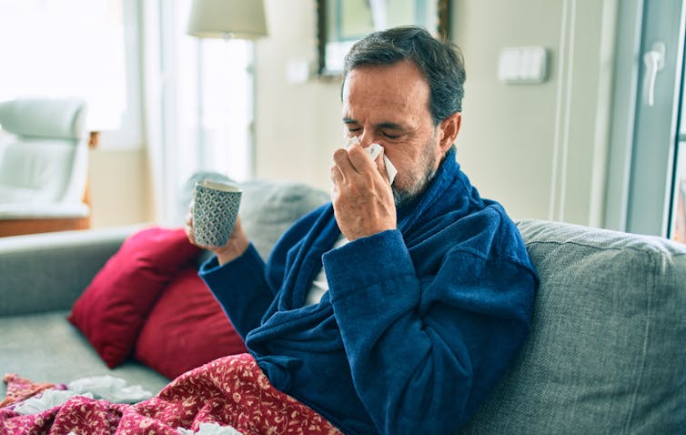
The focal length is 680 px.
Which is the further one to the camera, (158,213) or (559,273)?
(158,213)

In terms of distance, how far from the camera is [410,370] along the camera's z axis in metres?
0.96

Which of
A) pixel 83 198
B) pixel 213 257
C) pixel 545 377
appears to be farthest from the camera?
pixel 83 198

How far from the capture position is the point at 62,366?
1.77m

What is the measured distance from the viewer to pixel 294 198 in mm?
1791

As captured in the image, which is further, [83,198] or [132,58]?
[132,58]

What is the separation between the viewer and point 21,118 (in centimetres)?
402

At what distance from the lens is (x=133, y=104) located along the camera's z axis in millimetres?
4730

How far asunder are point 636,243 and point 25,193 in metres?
3.64

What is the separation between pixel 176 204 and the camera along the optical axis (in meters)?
2.22

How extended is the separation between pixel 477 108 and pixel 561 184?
406 millimetres

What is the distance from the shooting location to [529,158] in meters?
1.97

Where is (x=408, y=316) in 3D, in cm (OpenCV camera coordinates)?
(10, 15, 100)

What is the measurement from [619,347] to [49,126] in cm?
376

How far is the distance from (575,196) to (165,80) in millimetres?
3048

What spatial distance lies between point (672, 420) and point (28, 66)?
14.6ft

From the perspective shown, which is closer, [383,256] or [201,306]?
[383,256]

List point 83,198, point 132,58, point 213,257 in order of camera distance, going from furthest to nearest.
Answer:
1. point 132,58
2. point 83,198
3. point 213,257

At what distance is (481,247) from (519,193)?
104 cm

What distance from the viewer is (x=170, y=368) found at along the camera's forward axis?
5.60ft

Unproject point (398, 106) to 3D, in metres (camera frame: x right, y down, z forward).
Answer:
(0.09, -0.19, 1.16)

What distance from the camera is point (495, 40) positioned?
2033 mm

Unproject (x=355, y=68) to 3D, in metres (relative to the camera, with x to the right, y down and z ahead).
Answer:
(0.02, -0.26, 1.20)
